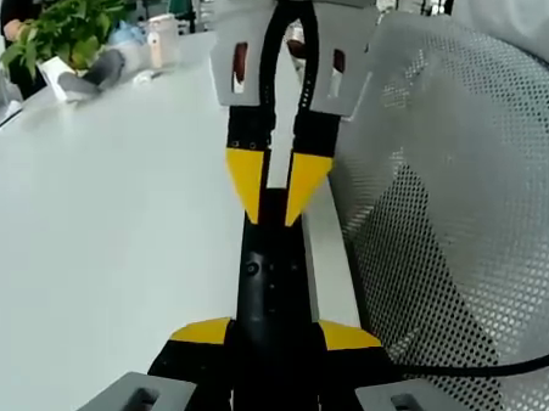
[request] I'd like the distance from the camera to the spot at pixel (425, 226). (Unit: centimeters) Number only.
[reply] 15.3
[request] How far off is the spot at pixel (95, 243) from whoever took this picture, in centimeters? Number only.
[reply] 16.6
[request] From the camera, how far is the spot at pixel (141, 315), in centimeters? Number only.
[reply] 13.0
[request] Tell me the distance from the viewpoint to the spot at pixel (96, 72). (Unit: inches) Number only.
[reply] 17.5
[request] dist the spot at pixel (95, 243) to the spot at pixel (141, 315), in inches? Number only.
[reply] 3.1
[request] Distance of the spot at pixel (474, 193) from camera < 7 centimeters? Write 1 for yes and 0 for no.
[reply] 0
